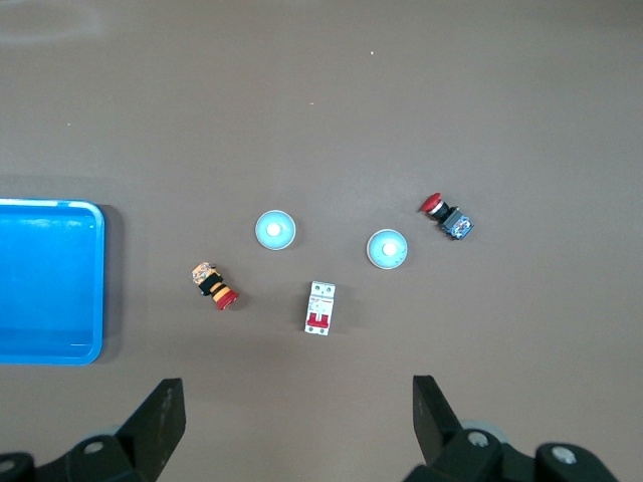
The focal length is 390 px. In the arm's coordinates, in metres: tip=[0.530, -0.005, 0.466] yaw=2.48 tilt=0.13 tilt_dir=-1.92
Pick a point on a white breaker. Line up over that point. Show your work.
White breaker: at (323, 291)
Going straight down, the gripper lands at: (326, 281)
Gap right in the image: about -0.004 m
Gap up in the image: about -0.012 m
Image right, in the arm's axes = (cos(yaw), sin(yaw)) = (cos(2.48), sin(2.48)) = (-0.789, 0.614)
Image up, in the arm's axes = (-sin(yaw), cos(yaw)) = (-0.614, -0.789)
Move = gap right * image right + gap up * image up = -0.004 * (-0.789, 0.614) + (-0.012) * (-0.614, -0.789) = (0.011, 0.007) m
Goal = tip + move = (0.530, -0.005) + (0.011, 0.007) = (0.541, 0.002) m
Distance to move = sqrt(0.011^2 + 0.007^2) = 0.013 m
Already lined up (within 0.02 m)? 0.013 < 0.02, so yes
